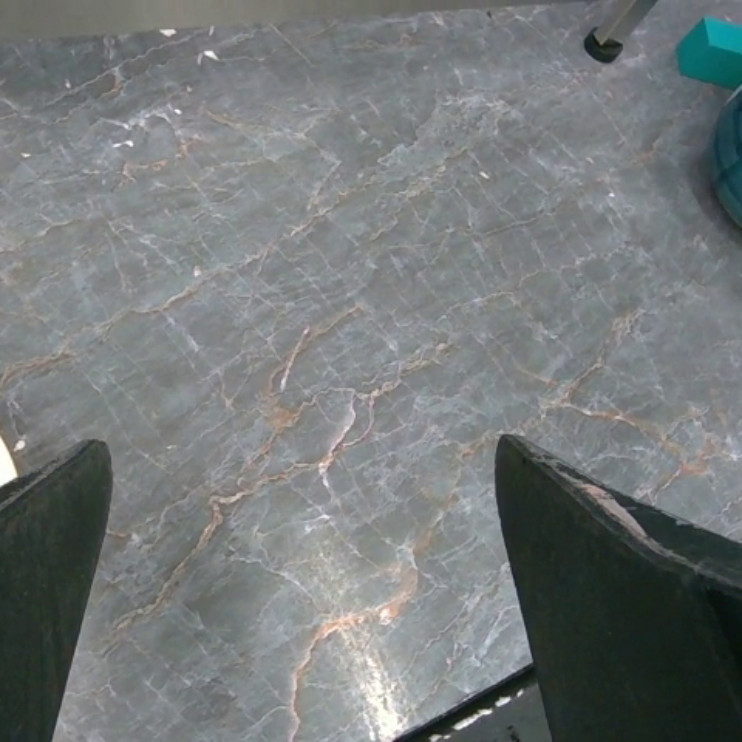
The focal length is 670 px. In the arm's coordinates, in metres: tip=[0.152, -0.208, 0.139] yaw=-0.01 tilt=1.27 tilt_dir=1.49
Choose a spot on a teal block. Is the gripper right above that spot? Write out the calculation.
Teal block: at (724, 50)
Where the gripper would land: (225, 539)
Offset right in the image ≈ 0.293 m
Offset up in the image ≈ 0.299 m
Image right, in the arm's axes = (cos(yaw), sin(yaw)) = (cos(-0.01), sin(-0.01)) = (1.000, -0.010)
Image up, in the arm's axes = (-sin(yaw), cos(yaw)) = (0.010, 1.000)
Move = offset right × image right + offset up × image up = 0.293 × (1.000, -0.010) + 0.299 × (0.010, 1.000) = (0.296, 0.296) m
Target = tip + move = (0.152, -0.208) + (0.296, 0.296) = (0.448, 0.088) m
Distance to move = √(0.296² + 0.296²) = 0.419 m
Lined up (within 0.02 m)? 0.419 ≥ 0.02, so no
